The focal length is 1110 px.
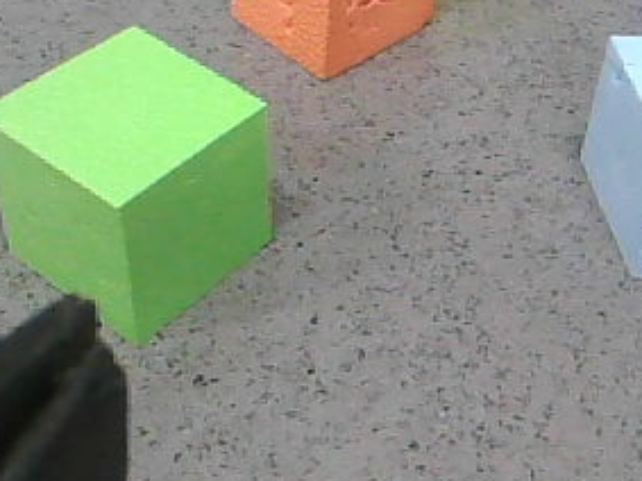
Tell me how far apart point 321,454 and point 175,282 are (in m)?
0.070

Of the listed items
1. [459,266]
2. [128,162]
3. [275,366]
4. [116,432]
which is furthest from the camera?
[459,266]

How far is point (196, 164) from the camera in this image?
0.331 meters

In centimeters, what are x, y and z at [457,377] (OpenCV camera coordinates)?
(4.3, 4.3, 35.0)

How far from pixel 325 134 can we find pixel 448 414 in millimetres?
131

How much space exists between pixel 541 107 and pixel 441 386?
0.143 meters

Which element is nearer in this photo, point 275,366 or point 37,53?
point 275,366

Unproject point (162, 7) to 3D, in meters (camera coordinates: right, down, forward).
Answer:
(-0.068, -0.100, 0.479)

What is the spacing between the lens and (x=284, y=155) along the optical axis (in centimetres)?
41.8

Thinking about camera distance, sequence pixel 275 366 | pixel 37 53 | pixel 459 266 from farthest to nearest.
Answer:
pixel 37 53 → pixel 459 266 → pixel 275 366

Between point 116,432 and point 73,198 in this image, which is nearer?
point 116,432

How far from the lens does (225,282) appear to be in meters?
0.375

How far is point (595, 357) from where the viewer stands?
1.165 ft

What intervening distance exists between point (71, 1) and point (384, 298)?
0.207m

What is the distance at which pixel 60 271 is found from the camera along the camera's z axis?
1.194 ft

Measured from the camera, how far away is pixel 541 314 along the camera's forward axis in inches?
14.45

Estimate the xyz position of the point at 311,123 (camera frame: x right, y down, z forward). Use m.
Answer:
(-0.004, -0.045, 0.430)

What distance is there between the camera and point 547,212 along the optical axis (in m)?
0.399

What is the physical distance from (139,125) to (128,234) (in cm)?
3.4

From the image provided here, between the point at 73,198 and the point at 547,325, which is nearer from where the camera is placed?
the point at 73,198

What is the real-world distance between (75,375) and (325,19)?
0.337 meters

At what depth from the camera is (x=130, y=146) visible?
32.9cm

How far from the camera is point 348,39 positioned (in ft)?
1.444
